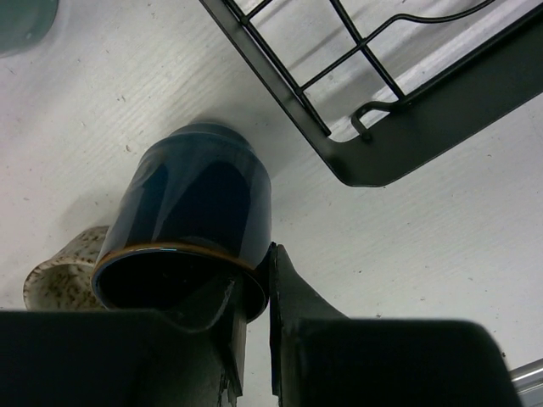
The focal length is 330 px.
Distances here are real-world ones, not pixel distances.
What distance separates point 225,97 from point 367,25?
0.245 ft

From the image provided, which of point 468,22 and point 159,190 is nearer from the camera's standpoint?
point 159,190

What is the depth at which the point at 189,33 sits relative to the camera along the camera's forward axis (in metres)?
0.153

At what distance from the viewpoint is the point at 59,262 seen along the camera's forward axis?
0.172 meters

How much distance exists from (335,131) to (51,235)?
19.0 cm

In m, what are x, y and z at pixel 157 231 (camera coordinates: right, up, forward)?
(-0.039, -0.008, 0.107)

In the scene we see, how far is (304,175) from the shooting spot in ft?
0.610

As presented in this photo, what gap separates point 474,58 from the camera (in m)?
0.135

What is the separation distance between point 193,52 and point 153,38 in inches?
0.76

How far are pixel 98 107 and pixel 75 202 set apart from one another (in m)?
0.064

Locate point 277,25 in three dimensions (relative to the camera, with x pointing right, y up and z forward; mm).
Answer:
(0, 82, 150)

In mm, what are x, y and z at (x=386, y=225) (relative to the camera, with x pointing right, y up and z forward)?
(66, -12, 200)

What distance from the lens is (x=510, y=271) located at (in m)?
0.213

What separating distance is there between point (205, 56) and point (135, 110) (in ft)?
0.156

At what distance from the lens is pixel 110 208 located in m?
0.201

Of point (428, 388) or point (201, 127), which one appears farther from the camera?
point (201, 127)

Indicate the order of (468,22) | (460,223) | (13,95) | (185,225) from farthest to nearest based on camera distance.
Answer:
1. (460,223)
2. (13,95)
3. (468,22)
4. (185,225)

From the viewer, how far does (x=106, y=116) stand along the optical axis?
17.4cm

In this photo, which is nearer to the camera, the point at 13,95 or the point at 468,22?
the point at 468,22

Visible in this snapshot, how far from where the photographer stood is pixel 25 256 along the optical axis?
0.221 metres

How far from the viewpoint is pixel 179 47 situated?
0.513 ft

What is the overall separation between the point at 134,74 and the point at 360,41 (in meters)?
0.109

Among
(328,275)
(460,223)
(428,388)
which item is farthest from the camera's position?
(328,275)
